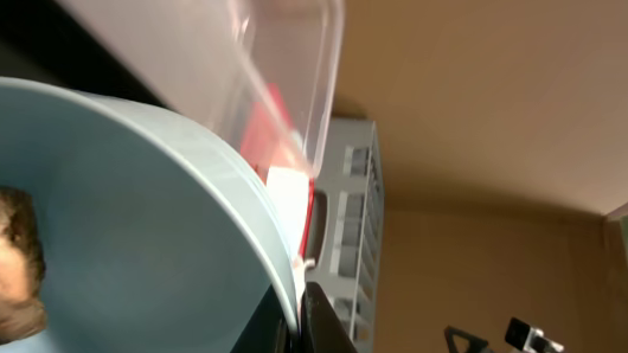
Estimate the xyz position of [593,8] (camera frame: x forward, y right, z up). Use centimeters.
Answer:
(48.3, 34.7, 20.9)

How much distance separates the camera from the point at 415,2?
1.694 ft

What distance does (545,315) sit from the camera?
113.4 centimetres

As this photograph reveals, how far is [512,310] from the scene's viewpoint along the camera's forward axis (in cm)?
115.3

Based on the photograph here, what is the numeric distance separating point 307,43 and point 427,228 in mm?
1039

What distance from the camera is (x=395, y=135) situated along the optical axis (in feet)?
2.823

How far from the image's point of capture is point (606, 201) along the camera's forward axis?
1.016 m

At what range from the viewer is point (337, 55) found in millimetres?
354

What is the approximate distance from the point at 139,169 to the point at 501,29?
564mm

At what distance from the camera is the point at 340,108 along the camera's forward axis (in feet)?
2.588

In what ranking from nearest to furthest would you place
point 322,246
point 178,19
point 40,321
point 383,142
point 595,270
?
point 40,321, point 178,19, point 322,246, point 383,142, point 595,270

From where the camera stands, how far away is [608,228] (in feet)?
3.813

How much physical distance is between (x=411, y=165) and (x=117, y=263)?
914 millimetres

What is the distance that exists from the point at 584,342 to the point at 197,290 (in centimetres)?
131.2

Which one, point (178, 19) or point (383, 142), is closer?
point (178, 19)

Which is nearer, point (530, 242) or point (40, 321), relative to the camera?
point (40, 321)

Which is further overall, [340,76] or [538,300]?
[538,300]

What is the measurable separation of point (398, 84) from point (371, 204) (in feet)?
0.836

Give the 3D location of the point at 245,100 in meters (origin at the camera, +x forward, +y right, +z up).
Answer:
(0.212, -0.038, 0.043)

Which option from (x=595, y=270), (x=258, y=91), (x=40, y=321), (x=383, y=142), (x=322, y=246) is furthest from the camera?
(x=595, y=270)

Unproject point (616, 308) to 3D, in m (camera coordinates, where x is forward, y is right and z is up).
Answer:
(1.103, 0.839, -0.366)

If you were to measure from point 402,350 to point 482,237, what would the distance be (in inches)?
16.85

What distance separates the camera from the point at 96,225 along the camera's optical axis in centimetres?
12.9
